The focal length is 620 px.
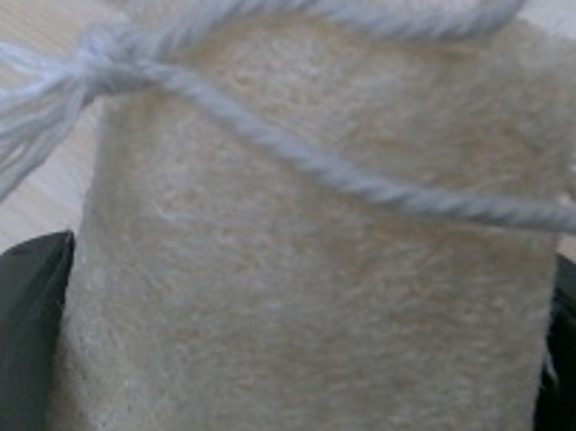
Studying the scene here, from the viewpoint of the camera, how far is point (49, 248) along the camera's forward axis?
86 millimetres

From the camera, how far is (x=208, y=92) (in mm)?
61

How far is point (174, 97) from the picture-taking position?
0.206 feet

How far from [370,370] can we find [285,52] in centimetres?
3.3

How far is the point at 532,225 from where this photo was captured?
6.6 cm

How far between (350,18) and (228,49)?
0.012m

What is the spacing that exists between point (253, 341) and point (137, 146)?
0.024 m

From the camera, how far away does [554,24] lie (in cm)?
18.0

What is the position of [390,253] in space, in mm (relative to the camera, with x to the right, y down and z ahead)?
(10, 4, 63)

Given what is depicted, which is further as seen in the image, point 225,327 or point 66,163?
point 66,163

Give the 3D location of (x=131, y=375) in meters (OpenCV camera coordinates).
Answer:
(-0.018, 0.018, 0.067)

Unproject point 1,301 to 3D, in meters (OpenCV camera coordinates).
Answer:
(-0.036, 0.011, 0.073)

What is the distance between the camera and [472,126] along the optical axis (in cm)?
6.3

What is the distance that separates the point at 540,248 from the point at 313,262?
2.5cm

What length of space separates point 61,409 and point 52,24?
170 millimetres

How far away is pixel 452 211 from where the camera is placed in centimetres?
6.3

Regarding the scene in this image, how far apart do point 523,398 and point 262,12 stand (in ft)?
0.165

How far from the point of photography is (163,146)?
0.208ft

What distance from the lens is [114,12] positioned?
7.94 inches

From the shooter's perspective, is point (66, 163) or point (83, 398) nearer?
point (83, 398)
